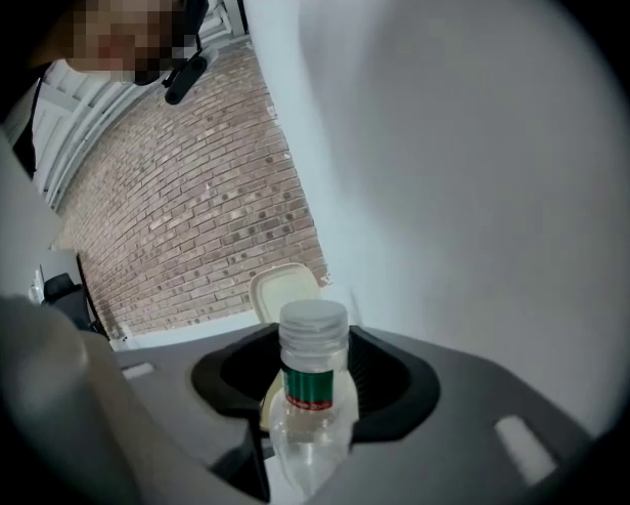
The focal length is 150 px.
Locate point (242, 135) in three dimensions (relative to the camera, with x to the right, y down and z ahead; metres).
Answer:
(-0.433, -0.695, 0.735)

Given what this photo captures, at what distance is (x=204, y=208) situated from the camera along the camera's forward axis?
77.7 cm

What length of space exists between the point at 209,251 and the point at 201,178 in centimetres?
44.4

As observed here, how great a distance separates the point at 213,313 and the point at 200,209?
66.3 centimetres

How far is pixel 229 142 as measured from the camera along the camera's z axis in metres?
0.733

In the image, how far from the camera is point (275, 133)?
0.754m

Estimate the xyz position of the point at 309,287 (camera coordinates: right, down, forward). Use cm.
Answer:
(-1.4, 8.8, 38.4)

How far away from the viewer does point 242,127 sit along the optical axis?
0.726 metres

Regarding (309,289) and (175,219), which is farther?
(175,219)

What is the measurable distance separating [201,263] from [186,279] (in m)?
0.171

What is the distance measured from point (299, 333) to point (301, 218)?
80.2 centimetres

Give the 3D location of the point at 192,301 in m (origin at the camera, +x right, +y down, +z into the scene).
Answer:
(-0.809, 0.330, 0.842)

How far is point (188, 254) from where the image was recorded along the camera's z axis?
0.802 meters

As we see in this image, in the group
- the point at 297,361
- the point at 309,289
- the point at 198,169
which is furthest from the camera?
the point at 198,169

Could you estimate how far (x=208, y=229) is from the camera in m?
0.798

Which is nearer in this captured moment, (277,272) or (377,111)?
(377,111)

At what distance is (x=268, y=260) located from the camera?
2.814 feet

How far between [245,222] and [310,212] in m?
0.369

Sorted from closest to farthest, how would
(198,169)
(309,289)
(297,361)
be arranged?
(297,361)
(309,289)
(198,169)

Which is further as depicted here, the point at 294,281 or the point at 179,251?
the point at 179,251

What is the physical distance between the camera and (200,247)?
2.646 ft

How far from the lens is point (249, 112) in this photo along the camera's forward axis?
27.98 inches

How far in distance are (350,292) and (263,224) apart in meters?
0.599
